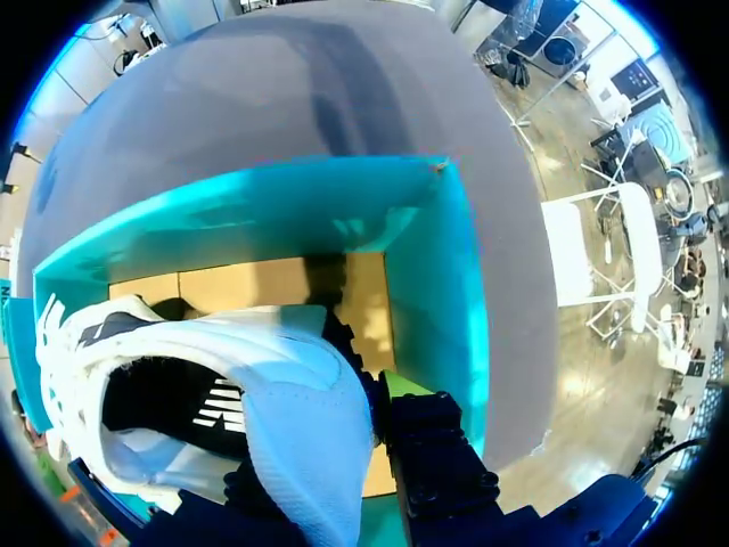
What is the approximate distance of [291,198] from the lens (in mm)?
99

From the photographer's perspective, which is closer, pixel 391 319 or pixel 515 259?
pixel 391 319

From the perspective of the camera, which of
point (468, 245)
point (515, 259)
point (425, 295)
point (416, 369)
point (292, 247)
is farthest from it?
point (515, 259)

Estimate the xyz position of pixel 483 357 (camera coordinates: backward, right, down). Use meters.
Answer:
(-0.082, 0.047, 0.031)

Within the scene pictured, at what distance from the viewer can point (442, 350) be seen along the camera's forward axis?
4.35 inches

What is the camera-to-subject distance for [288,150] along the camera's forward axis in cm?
22.4

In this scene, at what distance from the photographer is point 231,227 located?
0.117 meters

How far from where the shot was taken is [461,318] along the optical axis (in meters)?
0.089

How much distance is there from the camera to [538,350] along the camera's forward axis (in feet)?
0.787

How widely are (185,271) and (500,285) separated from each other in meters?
0.339

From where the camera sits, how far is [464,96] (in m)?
0.260

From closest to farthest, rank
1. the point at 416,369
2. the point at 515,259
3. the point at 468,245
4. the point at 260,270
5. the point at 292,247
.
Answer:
the point at 468,245 < the point at 416,369 < the point at 292,247 < the point at 260,270 < the point at 515,259

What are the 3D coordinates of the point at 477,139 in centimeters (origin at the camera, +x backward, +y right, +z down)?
(-25.2, 15.2, -18.4)

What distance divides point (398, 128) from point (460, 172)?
9.0 cm

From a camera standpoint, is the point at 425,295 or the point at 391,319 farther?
the point at 391,319

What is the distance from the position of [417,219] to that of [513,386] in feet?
0.822

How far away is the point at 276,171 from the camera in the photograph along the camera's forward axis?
79 mm

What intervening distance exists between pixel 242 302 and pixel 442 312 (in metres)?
0.177

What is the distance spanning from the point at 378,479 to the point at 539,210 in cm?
39.3

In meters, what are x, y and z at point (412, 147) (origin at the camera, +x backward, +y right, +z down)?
(-0.240, 0.057, -0.149)

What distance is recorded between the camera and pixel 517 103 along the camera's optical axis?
124.4 cm

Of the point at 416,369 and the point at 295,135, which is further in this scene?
the point at 295,135

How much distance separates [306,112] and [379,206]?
20.9 centimetres
